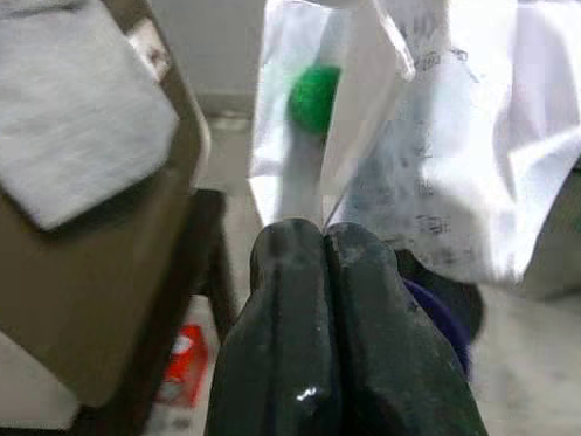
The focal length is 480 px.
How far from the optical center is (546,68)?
11.0 centimetres

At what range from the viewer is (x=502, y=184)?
108 millimetres

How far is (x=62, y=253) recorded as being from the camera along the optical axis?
11.82 inches

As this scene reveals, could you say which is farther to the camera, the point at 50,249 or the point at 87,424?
the point at 87,424

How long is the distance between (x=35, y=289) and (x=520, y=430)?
87.0 centimetres

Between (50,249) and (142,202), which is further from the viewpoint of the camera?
(142,202)

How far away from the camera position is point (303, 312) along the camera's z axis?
0.217 ft

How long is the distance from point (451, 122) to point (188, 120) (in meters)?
0.464

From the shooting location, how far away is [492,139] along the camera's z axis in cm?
10.8

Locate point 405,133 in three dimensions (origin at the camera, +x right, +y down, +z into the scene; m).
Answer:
(0.027, -0.020, 0.111)

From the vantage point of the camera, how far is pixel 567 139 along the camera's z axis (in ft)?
0.360

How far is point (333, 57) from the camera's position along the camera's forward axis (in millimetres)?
136

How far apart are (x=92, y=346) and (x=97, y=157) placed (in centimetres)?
12.8

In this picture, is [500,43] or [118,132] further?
[118,132]

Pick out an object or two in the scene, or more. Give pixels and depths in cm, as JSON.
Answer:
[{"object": "crumpled white plastic wrapper", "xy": [436, 109], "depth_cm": 10.7}]

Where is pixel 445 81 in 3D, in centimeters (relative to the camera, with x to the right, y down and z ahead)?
(3.4, -3.0, 10.6)

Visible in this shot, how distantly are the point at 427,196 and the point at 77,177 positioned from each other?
0.796ft

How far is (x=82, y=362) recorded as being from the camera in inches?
12.17
